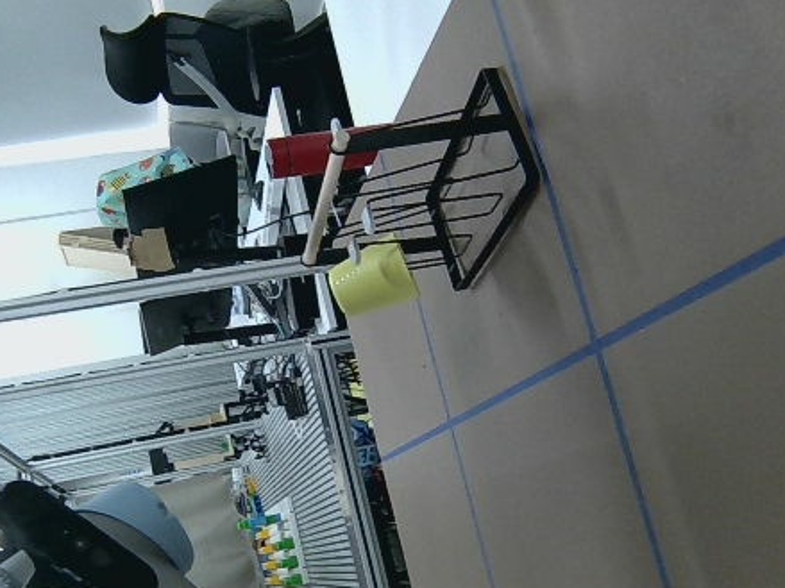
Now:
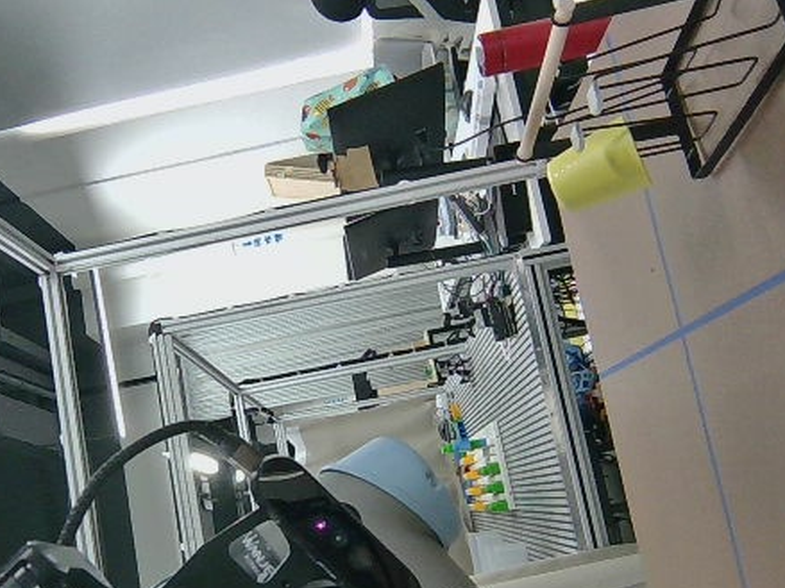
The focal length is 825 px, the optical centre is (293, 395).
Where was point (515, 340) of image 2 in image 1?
[306, 419]
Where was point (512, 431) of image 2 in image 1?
[305, 507]
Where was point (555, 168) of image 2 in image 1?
[335, 276]
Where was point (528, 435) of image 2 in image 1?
[320, 511]
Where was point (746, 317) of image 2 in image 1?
[502, 414]
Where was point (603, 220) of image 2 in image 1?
[381, 317]
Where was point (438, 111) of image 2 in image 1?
[232, 198]
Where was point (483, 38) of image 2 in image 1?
[272, 143]
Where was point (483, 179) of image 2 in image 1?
[274, 272]
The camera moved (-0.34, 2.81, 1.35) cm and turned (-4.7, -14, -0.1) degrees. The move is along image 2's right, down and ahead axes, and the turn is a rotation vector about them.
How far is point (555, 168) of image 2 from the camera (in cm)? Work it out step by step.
Match in image 1: (335, 276)
Lens distortion: small
Corrected for the turn = (335, 276) rotated by (4.7, 14, 0.1) degrees = (547, 199)
Shift in y = 199 - 168 = 31 px
Pixels from centre = 199 - 395 = -196 px
Depth = (focal length · move down - pixels from centre · move ahead) / shift = (825 · 2.81 - (-196) · 1.35) / 31 = (2318.25 - (-264.6)) / 31 = 2582.85 / 31 = 83.3 cm
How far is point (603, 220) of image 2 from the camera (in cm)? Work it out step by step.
Match in image 1: (381, 317)
Lens distortion: small
Corrected for the turn = (381, 317) rotated by (4.7, 14, 0.1) degrees = (597, 241)
Shift in y = 241 - 220 = 21 px
Pixels from centre = 241 - 395 = -154 px
Depth = (focal length · move down - pixels from centre · move ahead) / shift = (825 · 2.81 - (-154) · 1.35) / 21 = (2318.25 - (-207.9)) / 21 = 2526.15 / 21 = 120.3 cm
